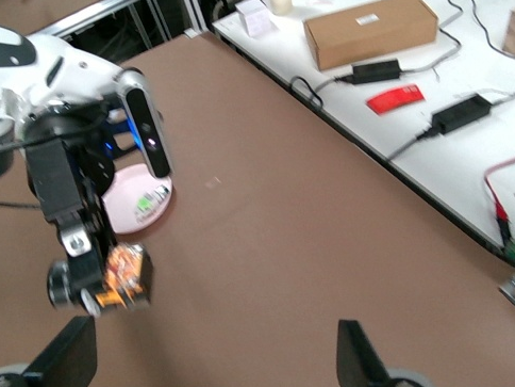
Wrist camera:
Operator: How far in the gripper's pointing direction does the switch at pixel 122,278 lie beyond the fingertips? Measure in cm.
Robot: 19.7 cm
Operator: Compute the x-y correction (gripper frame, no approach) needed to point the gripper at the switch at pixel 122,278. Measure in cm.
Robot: 9.8 cm to the left, then 5.2 cm down
